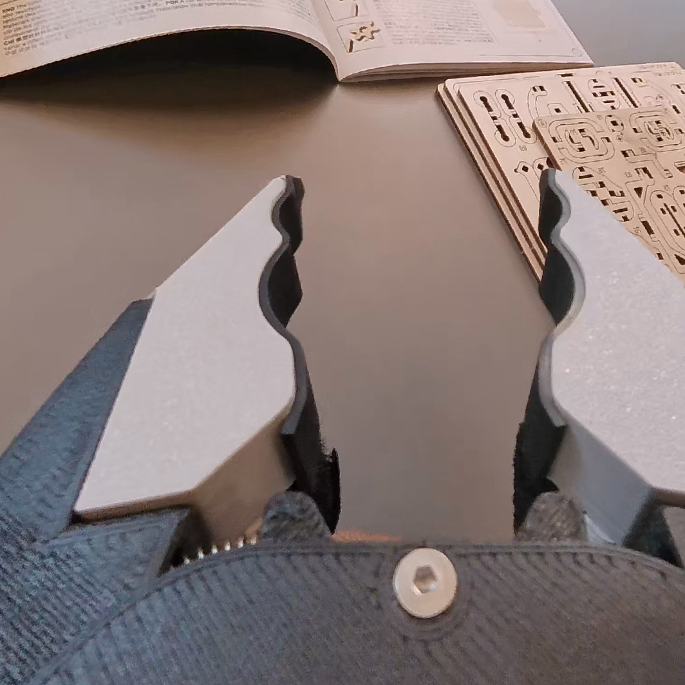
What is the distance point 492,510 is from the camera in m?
0.165

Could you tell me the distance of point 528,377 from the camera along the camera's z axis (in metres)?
0.181

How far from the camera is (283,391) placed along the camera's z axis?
0.261 feet

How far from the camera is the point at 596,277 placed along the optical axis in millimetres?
88

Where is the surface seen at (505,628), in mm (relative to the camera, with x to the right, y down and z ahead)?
(16, 25, 52)

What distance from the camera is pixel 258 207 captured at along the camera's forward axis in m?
0.116

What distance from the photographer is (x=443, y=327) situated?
181mm

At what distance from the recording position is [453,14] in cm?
23.1

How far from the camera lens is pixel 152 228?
0.175 m

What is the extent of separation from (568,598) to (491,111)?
206 mm

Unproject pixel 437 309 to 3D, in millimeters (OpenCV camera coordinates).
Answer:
(36, -13, 183)

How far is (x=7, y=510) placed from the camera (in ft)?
0.238

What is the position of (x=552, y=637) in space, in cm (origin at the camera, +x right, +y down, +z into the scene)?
(2.0, 2.6, 5.1)
